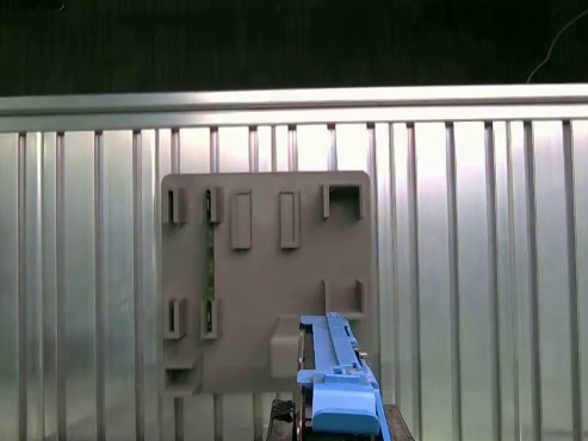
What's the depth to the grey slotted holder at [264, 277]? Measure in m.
0.461 metres

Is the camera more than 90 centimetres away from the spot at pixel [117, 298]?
no

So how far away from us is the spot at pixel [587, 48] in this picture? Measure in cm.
128.7 centimetres

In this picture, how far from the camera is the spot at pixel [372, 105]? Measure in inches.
18.8 inches

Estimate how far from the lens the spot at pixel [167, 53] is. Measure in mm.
1316 millimetres

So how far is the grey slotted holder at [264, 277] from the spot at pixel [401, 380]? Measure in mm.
172 millimetres

